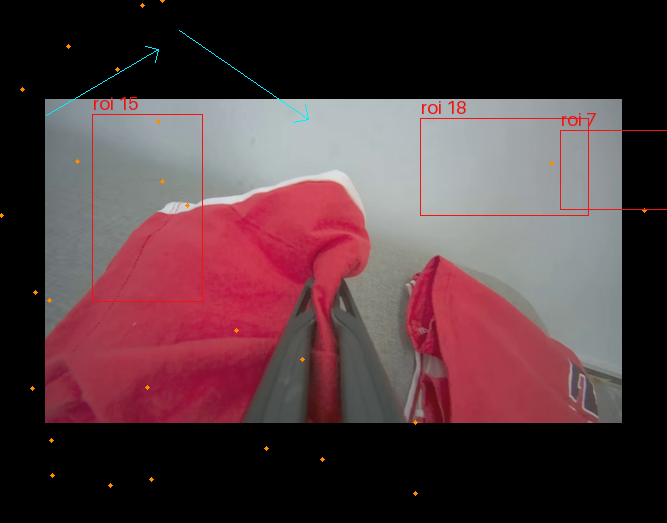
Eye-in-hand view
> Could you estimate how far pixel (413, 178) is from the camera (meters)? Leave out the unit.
0.347
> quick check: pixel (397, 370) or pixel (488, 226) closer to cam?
pixel (397, 370)
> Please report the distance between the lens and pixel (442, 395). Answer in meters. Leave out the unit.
0.155
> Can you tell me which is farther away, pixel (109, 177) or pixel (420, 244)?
pixel (420, 244)
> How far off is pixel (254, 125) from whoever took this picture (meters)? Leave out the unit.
0.343
